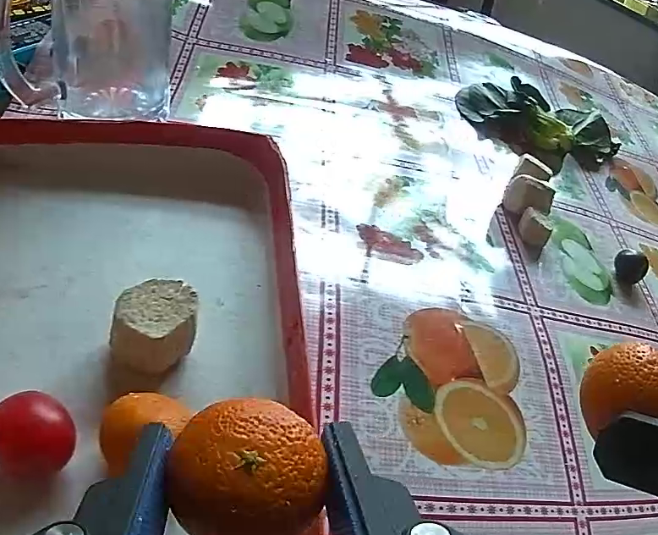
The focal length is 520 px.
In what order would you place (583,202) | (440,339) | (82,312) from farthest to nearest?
(583,202) → (440,339) → (82,312)

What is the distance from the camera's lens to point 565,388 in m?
0.254

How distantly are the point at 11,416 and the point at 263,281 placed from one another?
0.449ft

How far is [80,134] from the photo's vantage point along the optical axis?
27.5 centimetres

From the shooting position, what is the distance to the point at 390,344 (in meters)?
0.247

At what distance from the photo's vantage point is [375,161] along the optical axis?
0.363 m

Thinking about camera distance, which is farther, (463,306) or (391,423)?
(463,306)

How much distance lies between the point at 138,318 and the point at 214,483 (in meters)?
0.108

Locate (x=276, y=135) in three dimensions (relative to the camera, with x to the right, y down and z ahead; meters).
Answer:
(-0.035, -0.093, 0.360)

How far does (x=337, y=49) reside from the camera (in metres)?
0.456

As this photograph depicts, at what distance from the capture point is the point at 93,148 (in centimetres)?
28.0

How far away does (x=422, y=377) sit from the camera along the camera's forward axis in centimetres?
23.7

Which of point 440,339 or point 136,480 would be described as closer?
point 136,480

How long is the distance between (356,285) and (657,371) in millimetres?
168

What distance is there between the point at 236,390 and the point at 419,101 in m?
0.330

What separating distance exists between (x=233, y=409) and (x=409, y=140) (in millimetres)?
327

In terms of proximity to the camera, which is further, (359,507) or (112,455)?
(112,455)

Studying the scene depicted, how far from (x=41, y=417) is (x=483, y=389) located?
0.194 meters

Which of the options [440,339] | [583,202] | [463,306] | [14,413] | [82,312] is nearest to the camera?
[14,413]

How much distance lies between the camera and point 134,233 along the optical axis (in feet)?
0.838

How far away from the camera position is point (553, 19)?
149.2 centimetres

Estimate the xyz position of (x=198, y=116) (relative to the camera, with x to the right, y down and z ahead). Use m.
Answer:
(-0.092, -0.111, 0.359)

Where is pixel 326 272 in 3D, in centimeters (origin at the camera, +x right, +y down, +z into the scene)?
(-0.2, 0.2, 27.1)
